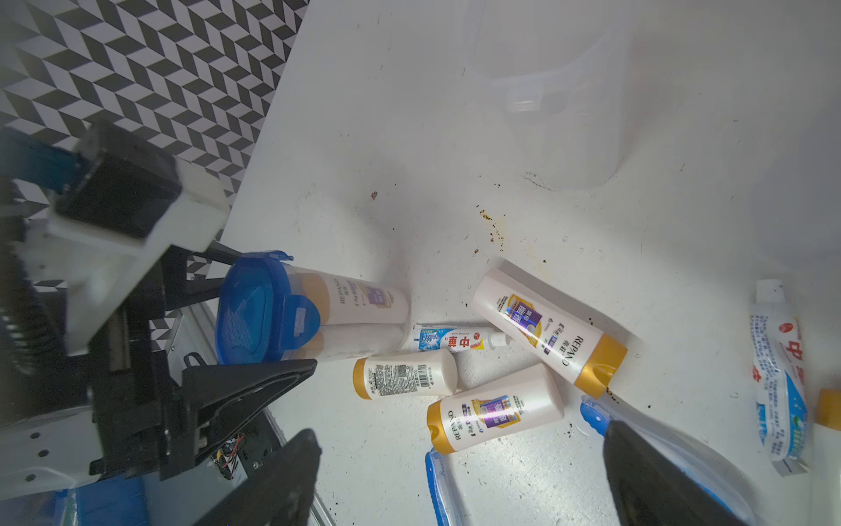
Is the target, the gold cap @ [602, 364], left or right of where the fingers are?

right

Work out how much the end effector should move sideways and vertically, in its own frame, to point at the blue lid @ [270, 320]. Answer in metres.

0.112 metres left / 0.021 metres down

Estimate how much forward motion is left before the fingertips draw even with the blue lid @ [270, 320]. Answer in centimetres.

approx. 9.2 centimetres

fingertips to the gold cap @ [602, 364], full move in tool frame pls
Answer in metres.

0.108 metres right / 0.054 metres down / 0.094 metres forward

